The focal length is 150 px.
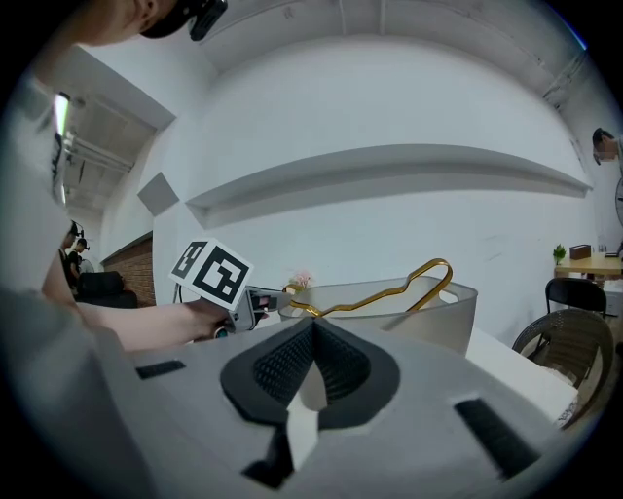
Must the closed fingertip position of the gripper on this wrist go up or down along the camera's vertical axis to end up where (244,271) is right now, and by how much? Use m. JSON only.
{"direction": "up", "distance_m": 0.020}

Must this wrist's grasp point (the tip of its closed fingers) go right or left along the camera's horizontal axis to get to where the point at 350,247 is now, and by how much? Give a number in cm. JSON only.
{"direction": "right", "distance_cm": 17.4}

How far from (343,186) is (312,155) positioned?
0.208 metres

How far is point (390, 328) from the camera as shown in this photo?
0.186m

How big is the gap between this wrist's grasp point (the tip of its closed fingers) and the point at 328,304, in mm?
374

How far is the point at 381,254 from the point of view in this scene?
605mm

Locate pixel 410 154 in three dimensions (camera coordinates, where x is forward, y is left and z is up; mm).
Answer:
(519, -432, 406)

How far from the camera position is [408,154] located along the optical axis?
0.520 metres

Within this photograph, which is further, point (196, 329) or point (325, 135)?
point (325, 135)

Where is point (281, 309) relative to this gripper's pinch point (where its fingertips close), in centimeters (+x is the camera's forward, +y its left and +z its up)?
(13.1, 4.7, -5.6)

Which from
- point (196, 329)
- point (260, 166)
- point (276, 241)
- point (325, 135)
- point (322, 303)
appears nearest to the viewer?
point (196, 329)

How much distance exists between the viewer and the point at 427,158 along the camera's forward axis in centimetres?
53.0

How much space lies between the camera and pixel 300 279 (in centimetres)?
54.0

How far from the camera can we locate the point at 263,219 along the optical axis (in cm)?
73.2

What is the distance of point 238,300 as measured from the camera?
0.537 feet

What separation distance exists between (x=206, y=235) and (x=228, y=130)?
66.2 cm

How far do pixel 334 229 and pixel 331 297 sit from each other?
0.317 metres

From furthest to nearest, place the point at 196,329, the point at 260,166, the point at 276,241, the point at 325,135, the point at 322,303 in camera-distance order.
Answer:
1. the point at 276,241
2. the point at 260,166
3. the point at 325,135
4. the point at 322,303
5. the point at 196,329

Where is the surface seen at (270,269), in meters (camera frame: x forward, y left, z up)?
(0.704, 0.211, -0.116)

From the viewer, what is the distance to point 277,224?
71.2 cm

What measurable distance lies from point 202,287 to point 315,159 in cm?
59.2

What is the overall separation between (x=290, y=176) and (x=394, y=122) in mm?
539

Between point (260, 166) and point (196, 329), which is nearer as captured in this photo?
point (196, 329)

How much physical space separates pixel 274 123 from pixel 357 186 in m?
0.524

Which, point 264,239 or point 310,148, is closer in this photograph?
point 310,148

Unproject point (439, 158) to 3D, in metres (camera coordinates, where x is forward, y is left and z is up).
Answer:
(0.516, -0.613, 0.425)

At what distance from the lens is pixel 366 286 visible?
431 mm
